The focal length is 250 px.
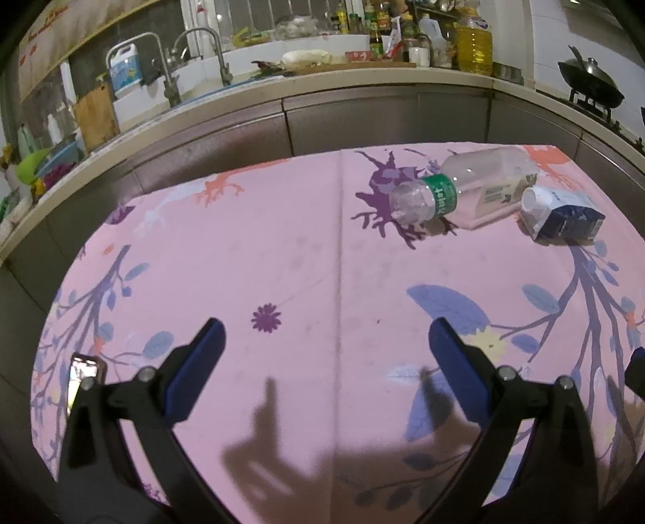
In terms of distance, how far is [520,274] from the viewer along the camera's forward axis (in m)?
0.178

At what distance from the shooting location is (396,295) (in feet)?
0.617

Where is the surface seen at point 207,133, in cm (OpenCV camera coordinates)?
(-25.8, -26.4, 44.6)

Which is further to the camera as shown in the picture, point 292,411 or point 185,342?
point 185,342

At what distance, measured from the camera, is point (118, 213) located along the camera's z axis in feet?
1.274

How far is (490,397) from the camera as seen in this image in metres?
0.054

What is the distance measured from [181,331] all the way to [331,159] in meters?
0.319

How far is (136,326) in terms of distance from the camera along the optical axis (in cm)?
19.3

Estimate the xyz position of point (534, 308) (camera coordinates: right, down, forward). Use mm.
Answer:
(178, 45, 154)

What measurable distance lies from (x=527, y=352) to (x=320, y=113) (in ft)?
1.909

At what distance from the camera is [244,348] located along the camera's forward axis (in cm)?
17.2

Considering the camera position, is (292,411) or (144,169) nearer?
(292,411)

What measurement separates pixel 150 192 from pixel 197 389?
1.869 feet

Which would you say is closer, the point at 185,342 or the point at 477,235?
the point at 185,342

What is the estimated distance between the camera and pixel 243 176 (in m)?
0.383

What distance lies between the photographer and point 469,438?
0.351ft

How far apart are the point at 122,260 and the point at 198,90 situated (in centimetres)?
80.2

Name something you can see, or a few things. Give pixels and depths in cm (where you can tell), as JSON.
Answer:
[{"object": "dark blue carton", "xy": [562, 213]}, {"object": "pink floral tablecloth", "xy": [282, 249], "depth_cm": 24.2}]
